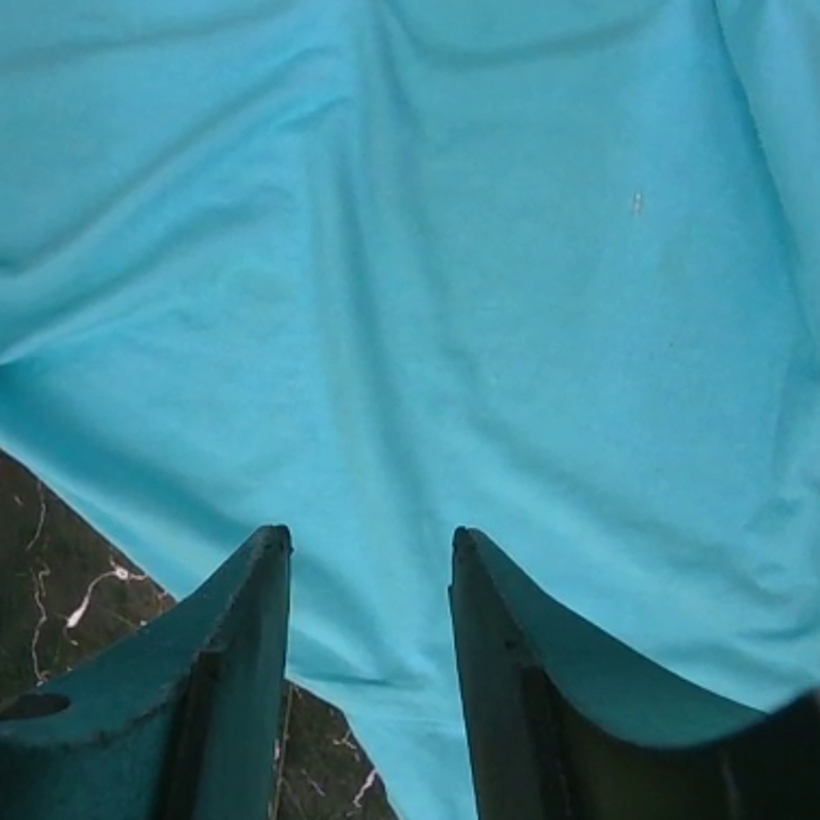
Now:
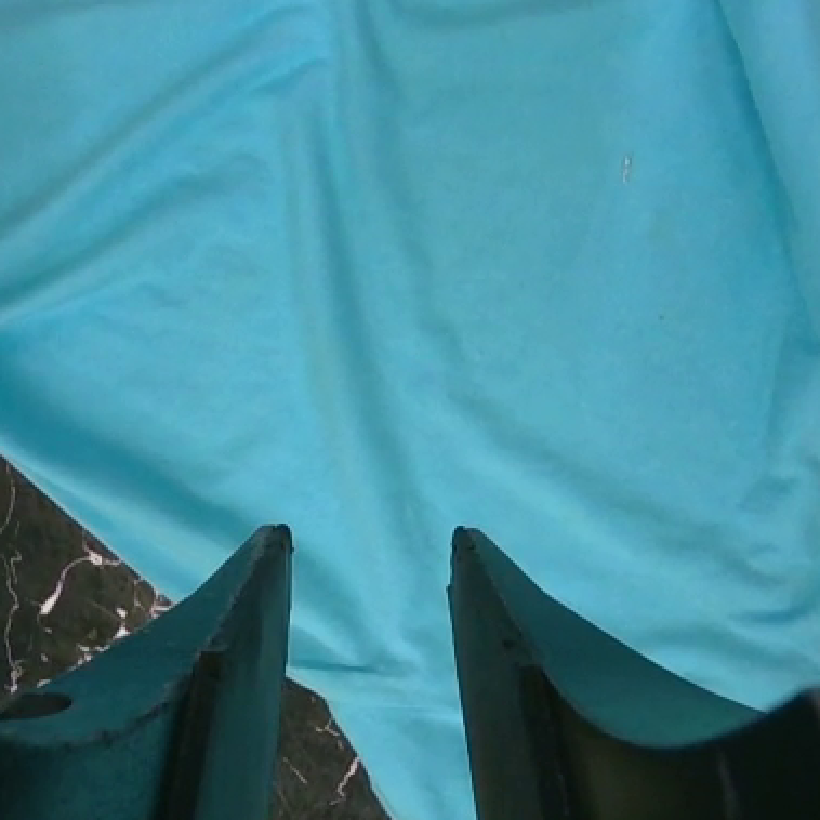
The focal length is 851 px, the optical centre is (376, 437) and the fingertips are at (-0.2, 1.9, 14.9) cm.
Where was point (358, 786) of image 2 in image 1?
[374, 798]
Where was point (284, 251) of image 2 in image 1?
[308, 278]
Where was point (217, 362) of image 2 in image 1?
[242, 384]
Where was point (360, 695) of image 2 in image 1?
[377, 708]
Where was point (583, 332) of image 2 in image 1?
[595, 357]
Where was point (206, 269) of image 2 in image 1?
[233, 295]
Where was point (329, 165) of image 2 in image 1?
[353, 196]
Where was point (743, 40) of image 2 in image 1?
[749, 83]
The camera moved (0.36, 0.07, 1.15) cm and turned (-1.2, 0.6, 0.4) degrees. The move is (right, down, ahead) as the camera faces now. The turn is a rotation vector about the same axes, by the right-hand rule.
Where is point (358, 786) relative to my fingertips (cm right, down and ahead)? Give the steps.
Match in image 1: (374, 798)
Lens distortion: small, but the point shifts too little to triangulate reliably
Depth: about 35.6 cm
Right of the camera = (x - centre x) * depth / focal length = (358 - 376) * 35.6 / 851 = -0.8 cm
Down from the camera = (y - centre y) * depth / focal length = (786 - 437) * 35.6 / 851 = 14.6 cm
Offset = (right, down, depth) - fingertips = (-0.8, 14.6, 35.6) - (-0.2, 1.9, 14.9) = (-0.6, 12.7, 20.7) cm
If I closed now, would that point be between the fingertips? no
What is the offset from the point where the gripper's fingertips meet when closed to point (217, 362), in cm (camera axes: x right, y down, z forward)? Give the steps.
Match in image 1: (242, 384)
Lens distortion: small
Corrected for the turn = (242, 384) rotated by (1.2, -0.6, -0.4) degrees = (232, 367)
Shift in x = 232 - 217 = 15 px
Pixels from centre = 232 - 376 = -144 px
Depth = (focal length * move right - pixels from centre * move ahead) / shift = (851 * 0.36 - (-144) * 1.15) / 15 = (306.36 - (-165.6)) / 15 = 471.96 / 15 = 31.5 cm
Right of the camera = (x - centre x) * depth / focal length = (217 - 376) * 31.5 / 851 = -5.9 cm
Down from the camera = (y - centre y) * depth / focal length = (362 - 437) * 31.5 / 851 = -2.8 cm
Offset = (right, down, depth) - fingertips = (-5.9, -2.8, 31.5) - (-0.2, 1.9, 14.9) = (-5.7, -4.7, 16.6) cm
If I closed now, would that point be between the fingertips? no
